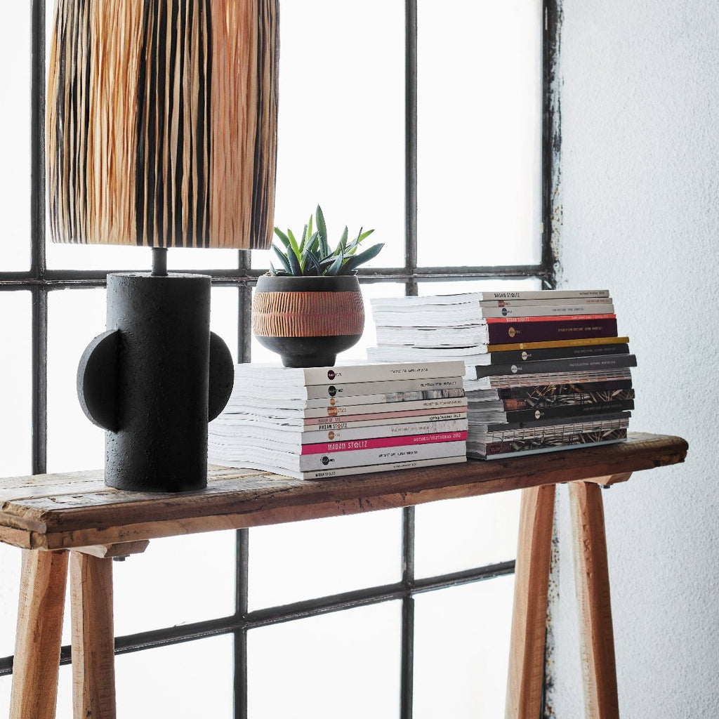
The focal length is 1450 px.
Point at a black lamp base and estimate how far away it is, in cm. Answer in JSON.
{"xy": [155, 381], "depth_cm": 188.6}
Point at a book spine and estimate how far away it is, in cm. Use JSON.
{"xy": [380, 456], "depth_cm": 210.1}
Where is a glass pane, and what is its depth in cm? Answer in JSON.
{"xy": [133, 257], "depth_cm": 231.8}
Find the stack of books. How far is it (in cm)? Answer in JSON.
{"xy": [521, 363], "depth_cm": 225.4}
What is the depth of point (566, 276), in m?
2.92
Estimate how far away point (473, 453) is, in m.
2.24
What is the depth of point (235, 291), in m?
2.44
